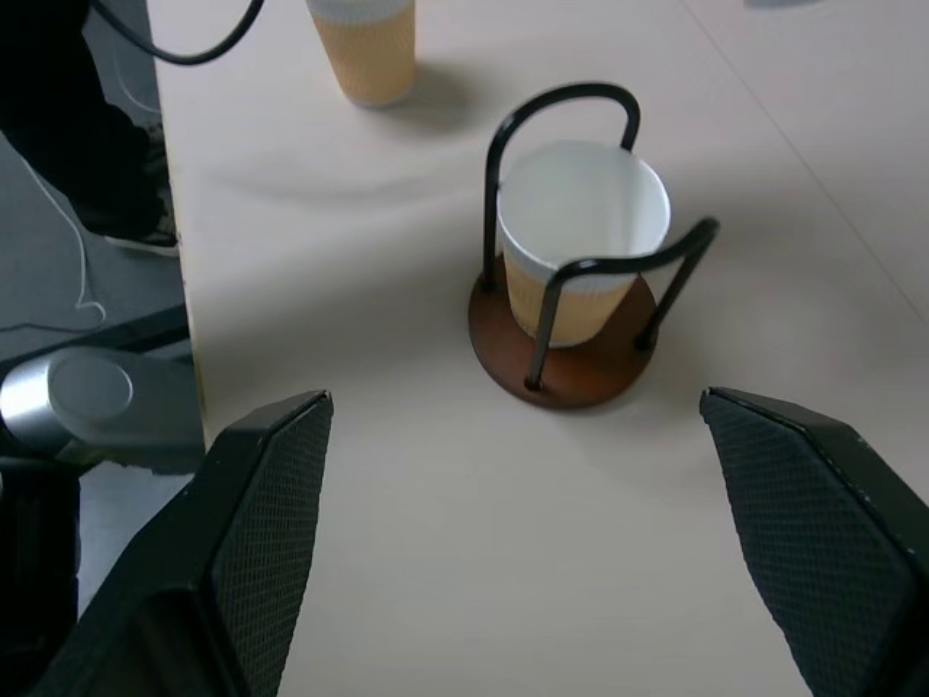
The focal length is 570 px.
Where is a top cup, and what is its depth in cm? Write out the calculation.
Location: (369, 35)
Endpoints: (327, 53), (414, 53)
Span in the image = 414 − 327 = 87 px
Real span ≈ 5.5 cm
Distance = focal length × real span / span in the image = 570 × 5.5 / 87 = 36.0 cm
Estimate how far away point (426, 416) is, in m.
0.32
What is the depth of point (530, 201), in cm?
25.2
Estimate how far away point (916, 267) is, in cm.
34.1
